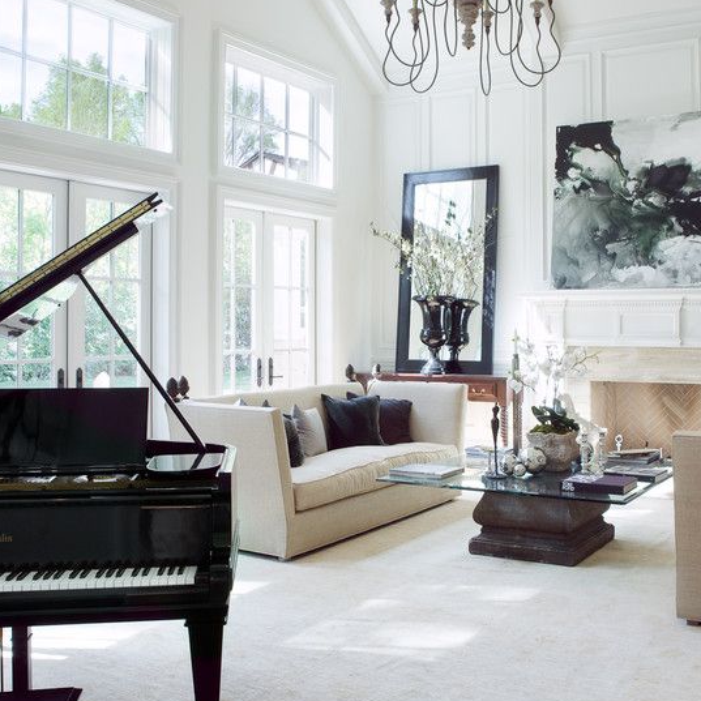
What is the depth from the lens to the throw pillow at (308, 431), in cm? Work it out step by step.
Edges: (295, 404), (314, 456)
True size parallel to the image plane ≈ 33.3 cm
Apparent size = √((314 - 295)² + (456 - 404)²) = 55 px
Focal length ≈ 920 px
Distance = focal length · true size / apparent size = 920 · 33.3 / 55 = 557.0 cm
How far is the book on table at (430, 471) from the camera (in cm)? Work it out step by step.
Edges: (388, 471), (464, 471)
True size parallel to the image plane ≈ 39.9 cm
Apparent size = 464 - 388 = 76 px
Distance = focal length · true size / apparent size = 920 · 39.9 / 76 = 483.0 cm
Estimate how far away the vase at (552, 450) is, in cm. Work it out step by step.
Edges: (528, 444), (578, 444)
True size parallel to the image plane ≈ 26.4 cm
Apparent size = 578 - 528 = 50 px
Distance = focal length · true size / apparent size = 920 · 26.4 / 50 = 485.8 cm
